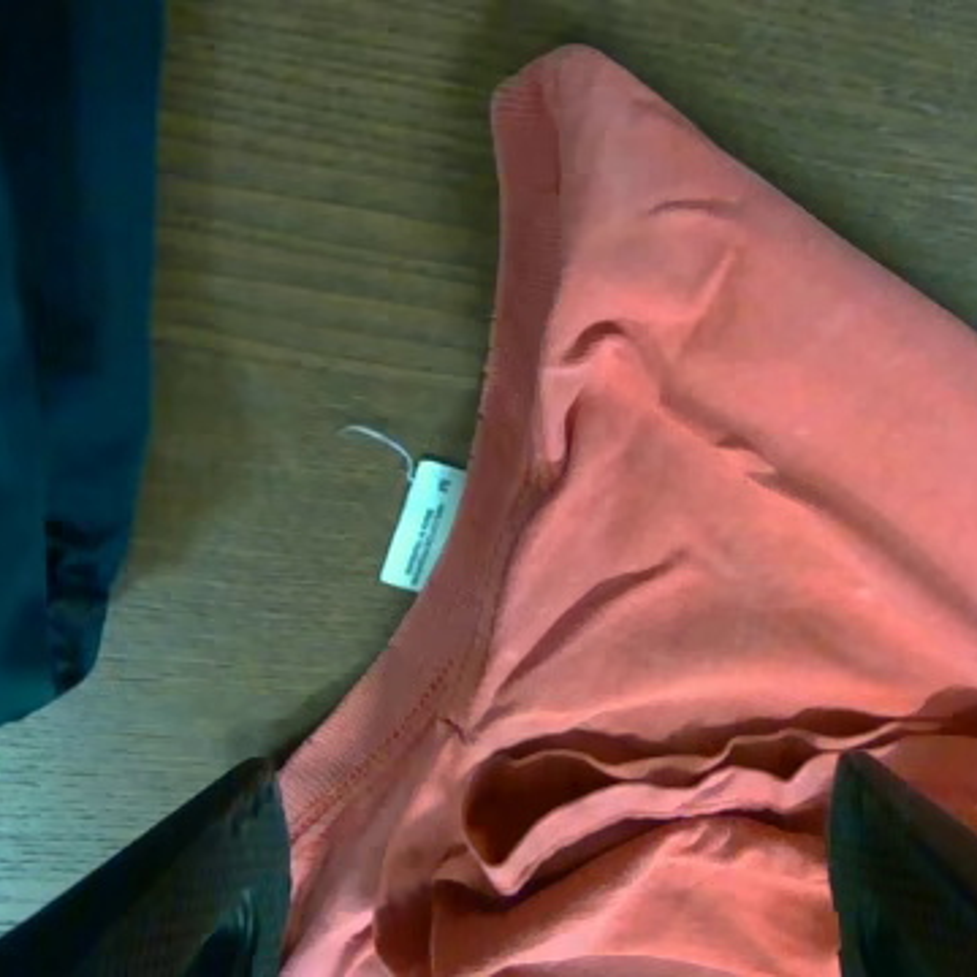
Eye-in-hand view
left/right distance from the fingertips to the T-shirt at x=812, y=546
I need it in cm.
6 right
left/right distance from the fingertips to the white label at x=438, y=487
I need it in cm.
3 left
Where along the depth axis is the white label at x=438, y=487, counting from the camera? I need it in cm.
20
Along the approach axis, how far is the T-shirt at x=812, y=546 ahead of the jaws? I need it in cm.
11
